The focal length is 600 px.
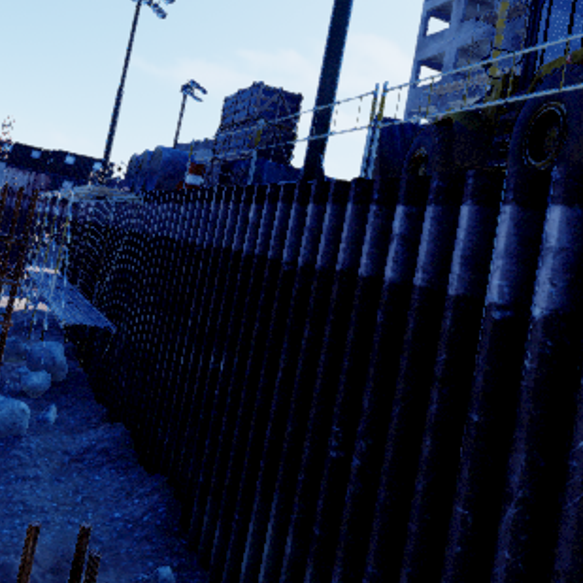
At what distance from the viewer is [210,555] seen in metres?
10.3

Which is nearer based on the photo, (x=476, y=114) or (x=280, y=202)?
(x=280, y=202)

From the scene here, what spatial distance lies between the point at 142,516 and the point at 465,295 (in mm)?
7913

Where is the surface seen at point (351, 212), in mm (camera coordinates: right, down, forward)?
(730, -1074, 7932)

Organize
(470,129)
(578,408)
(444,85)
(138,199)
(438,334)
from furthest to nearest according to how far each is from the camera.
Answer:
(444,85) → (138,199) → (470,129) → (438,334) → (578,408)

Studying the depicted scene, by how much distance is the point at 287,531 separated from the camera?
8520mm

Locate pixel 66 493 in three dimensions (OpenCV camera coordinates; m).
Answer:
(-4.58, 3.97, 12.33)

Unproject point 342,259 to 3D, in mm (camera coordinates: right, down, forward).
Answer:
(599, -469, 7964)

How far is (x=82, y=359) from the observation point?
21.0m

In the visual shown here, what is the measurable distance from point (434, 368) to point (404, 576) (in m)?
1.94

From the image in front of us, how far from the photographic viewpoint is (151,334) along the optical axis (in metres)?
14.6

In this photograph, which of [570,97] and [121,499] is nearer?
[570,97]

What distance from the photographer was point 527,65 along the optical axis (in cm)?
1072

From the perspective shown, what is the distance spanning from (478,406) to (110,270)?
15733 mm

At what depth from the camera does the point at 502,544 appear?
551 centimetres

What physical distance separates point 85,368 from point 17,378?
2.92m

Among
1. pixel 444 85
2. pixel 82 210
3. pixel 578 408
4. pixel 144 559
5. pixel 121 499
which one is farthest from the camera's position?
pixel 444 85

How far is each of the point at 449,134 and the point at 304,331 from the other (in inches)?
215

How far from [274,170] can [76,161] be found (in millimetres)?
48553

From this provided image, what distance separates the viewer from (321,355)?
26.5 ft

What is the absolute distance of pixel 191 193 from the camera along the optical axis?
13.6 meters

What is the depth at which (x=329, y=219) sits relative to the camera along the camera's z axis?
329 inches

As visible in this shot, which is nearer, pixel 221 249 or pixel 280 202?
pixel 280 202
